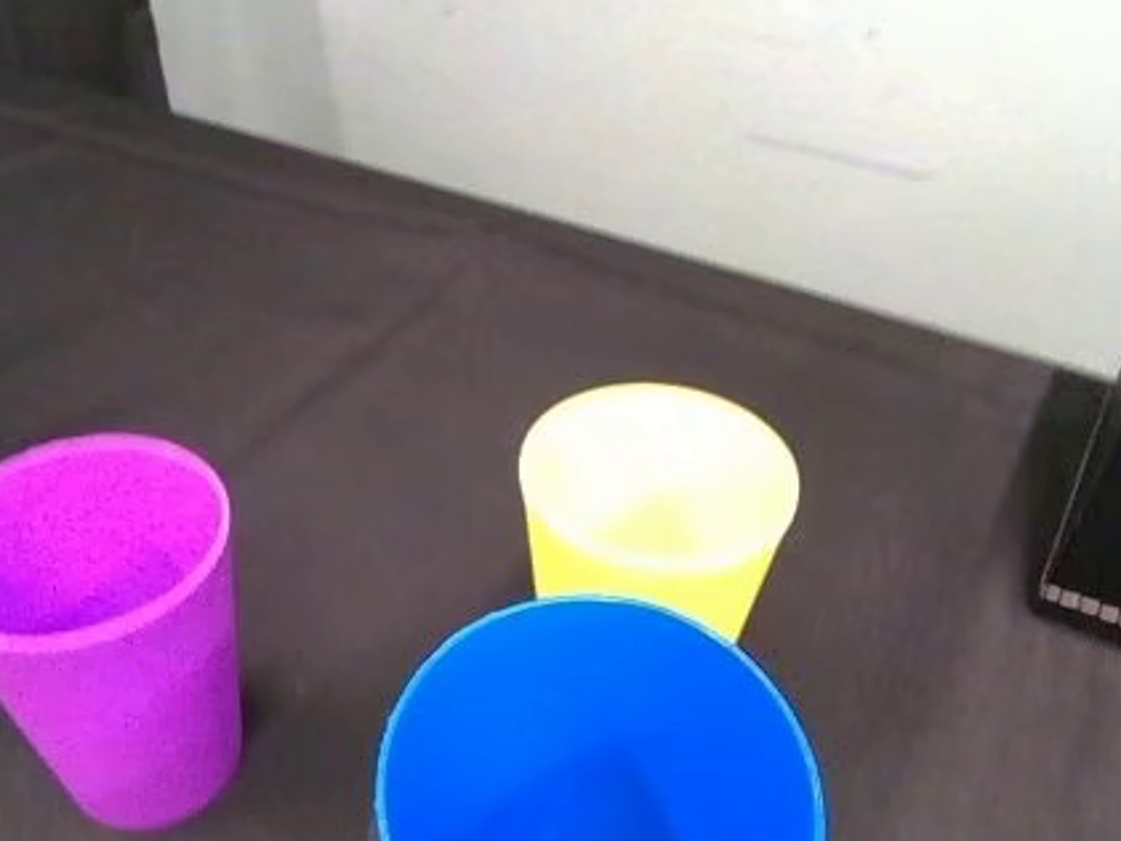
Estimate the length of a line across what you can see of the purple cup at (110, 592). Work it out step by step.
True size ≈ 9.2 cm
Edges: (6, 459), (239, 756)
Size in the image = √((239 − 6)² + (756 − 459)²) = 377 px
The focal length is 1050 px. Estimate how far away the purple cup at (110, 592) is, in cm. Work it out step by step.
Depth = focal length × true size ÷ size in the image = 1050 × 9.2 ÷ 377 = 25.6 cm
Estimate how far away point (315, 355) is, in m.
0.422
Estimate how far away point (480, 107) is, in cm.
81.6
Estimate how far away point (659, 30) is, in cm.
70.5
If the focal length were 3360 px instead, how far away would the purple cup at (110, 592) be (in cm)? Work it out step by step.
Depth = focal length × true size ÷ size in the image = 3360 × 9.2 ÷ 377 = 82.0 cm
